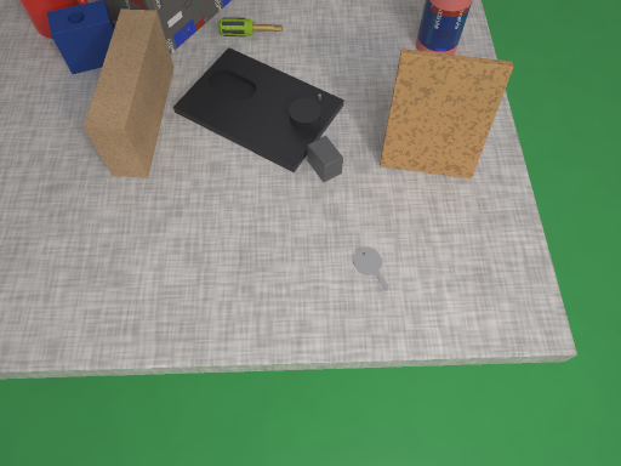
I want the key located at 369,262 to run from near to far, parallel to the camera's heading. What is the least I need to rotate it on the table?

~31 deg.

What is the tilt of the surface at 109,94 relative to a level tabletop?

~0 deg.

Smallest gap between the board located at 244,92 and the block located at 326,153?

~5 millimeters.

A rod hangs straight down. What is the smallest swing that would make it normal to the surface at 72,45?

~90 deg.

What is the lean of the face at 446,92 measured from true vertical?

~14 deg.

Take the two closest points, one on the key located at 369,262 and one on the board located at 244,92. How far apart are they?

~119 millimeters.

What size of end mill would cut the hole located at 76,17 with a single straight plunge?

~20 millimeters.

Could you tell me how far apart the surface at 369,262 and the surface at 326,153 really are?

~125 millimeters.

